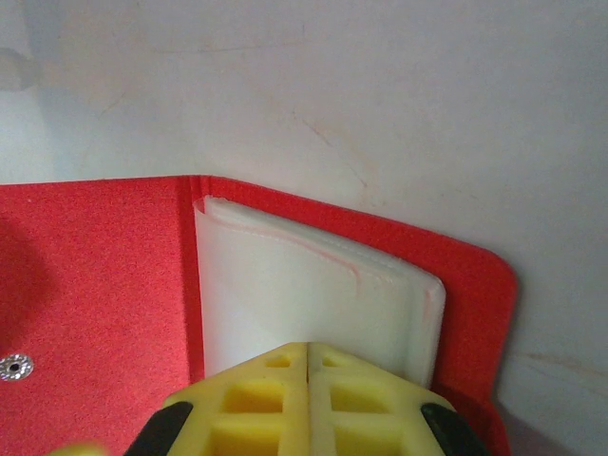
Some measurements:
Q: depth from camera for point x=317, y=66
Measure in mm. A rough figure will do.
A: 82
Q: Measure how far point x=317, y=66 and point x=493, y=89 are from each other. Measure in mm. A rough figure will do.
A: 37
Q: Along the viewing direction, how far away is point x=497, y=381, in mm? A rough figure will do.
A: 73
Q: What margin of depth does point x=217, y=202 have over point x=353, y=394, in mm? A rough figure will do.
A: 41
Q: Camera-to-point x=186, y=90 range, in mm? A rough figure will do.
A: 115
